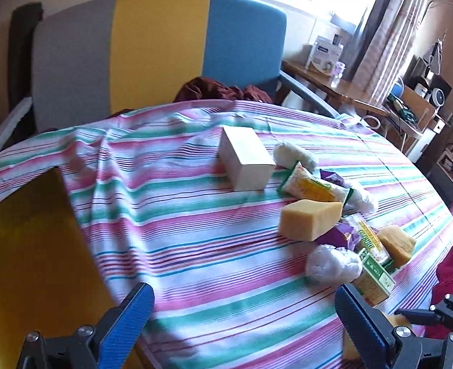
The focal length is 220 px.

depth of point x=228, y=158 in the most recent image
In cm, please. 32.7
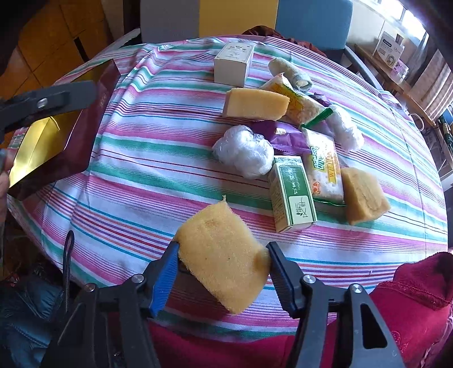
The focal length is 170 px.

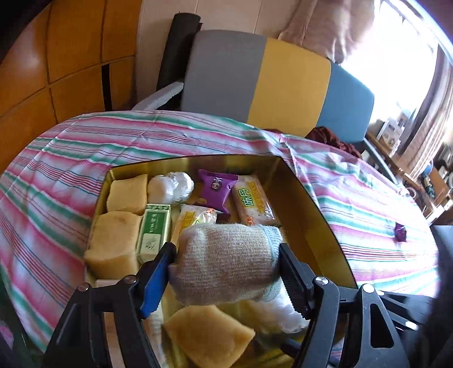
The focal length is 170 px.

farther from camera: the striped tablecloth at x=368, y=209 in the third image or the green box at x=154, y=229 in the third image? striped tablecloth
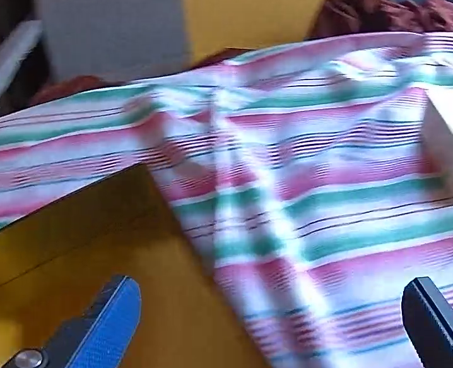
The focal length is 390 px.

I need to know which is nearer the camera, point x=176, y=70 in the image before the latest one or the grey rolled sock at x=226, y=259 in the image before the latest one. grey rolled sock at x=226, y=259 in the image before the latest one
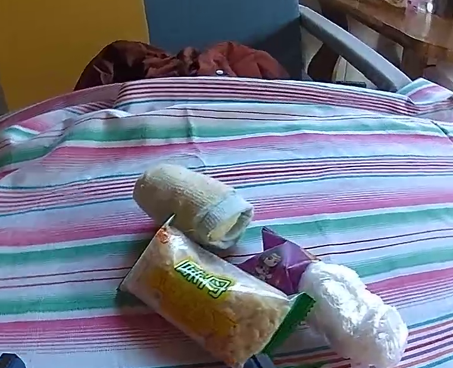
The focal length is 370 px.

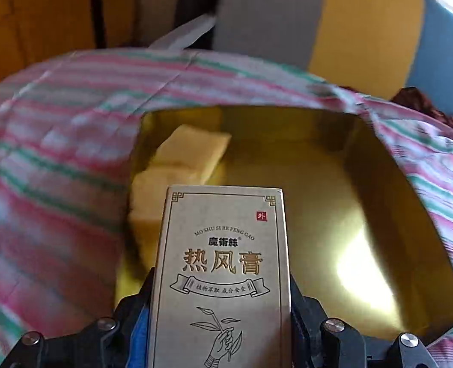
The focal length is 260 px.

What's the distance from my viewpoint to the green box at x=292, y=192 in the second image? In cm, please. 14.7
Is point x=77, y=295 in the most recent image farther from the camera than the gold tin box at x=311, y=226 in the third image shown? No.
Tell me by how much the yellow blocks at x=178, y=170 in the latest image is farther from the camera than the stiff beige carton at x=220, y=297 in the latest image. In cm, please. 14.3
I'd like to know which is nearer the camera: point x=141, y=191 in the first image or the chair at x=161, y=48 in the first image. point x=141, y=191 in the first image
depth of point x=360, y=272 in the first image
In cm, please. 20.5
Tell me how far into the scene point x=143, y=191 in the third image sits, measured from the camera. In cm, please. 21.0
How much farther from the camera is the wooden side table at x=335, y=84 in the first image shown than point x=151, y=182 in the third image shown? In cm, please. 79.7
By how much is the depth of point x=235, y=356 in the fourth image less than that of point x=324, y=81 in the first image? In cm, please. 76.0
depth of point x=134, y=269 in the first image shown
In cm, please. 19.6
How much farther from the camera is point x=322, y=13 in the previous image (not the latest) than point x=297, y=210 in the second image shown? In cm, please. 96.9
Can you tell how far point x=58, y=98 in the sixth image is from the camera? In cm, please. 38.7
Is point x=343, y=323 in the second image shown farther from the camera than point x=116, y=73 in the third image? No.
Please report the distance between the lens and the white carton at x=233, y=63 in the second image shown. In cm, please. 20.7
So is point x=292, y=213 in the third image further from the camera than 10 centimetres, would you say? Yes.
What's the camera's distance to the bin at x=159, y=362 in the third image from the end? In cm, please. 23.7
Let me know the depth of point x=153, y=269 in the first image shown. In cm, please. 20.6
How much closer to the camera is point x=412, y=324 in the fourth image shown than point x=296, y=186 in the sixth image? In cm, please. 18.6
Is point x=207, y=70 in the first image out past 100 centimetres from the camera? No.
